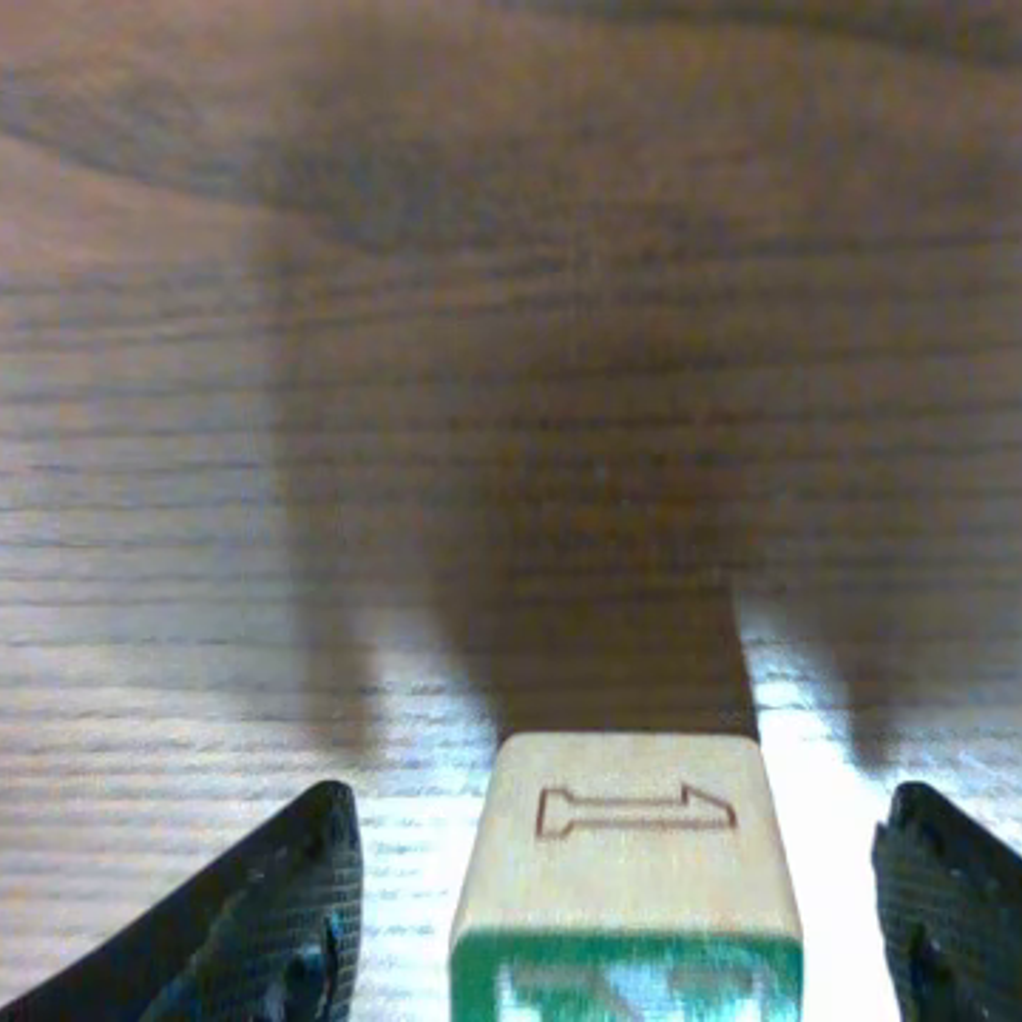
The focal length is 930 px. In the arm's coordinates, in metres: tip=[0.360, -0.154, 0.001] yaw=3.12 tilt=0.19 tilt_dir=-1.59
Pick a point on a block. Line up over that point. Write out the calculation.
Block: at (625, 921)
Spot straight below the gripper: (602, 838)
Error right in the picture ≈ 0.002 m
Error up in the picture ≈ 0.005 m, after correcting for the viewing angle (in raw pixels, the point is below the landing spot)
Picture right, in the arm's axes = (cos(yaw), sin(yaw)) = (cos(3.12), sin(3.12)) = (-1.000, 0.022)
Picture up, in the arm's axes = (-sin(yaw), cos(yaw)) = (-0.022, -1.000)
Move = error right · picture right + error up · picture up = 0.002 · (-1.000, 0.022) + 0.005 · (-0.022, -1.000) = (-0.002, -0.005) m
Goal = tip + move = (0.360, -0.154) + (-0.002, -0.005) = (0.358, -0.159) m
Length of the move = √((-0.002)² + (-0.005)²) = 0.005 m
Lined up before moving (within 0.02 m)? 0.005 < 0.02, so yes
